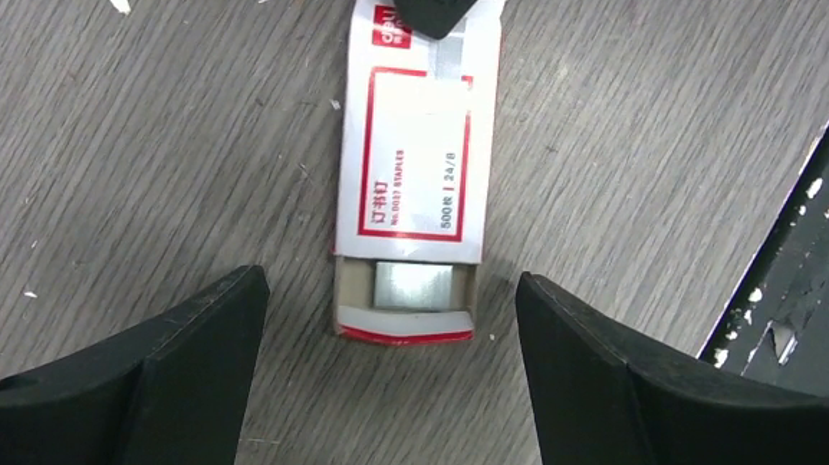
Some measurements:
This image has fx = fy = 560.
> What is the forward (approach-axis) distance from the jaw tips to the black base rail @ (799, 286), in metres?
0.008 m.
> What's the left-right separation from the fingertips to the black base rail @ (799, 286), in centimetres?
Right 12.2 cm.
